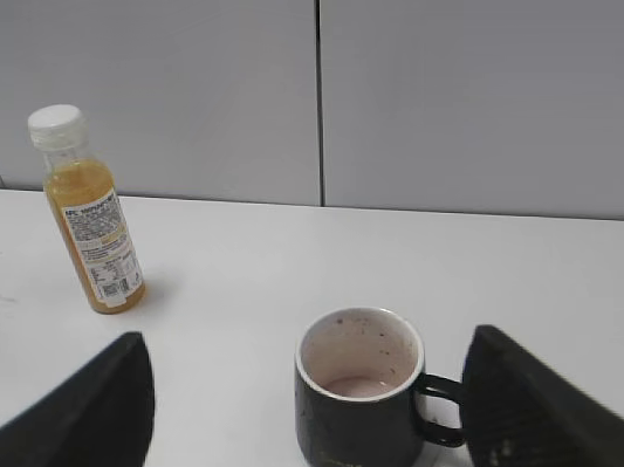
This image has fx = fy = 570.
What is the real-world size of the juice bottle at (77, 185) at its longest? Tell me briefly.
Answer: around 18.2cm
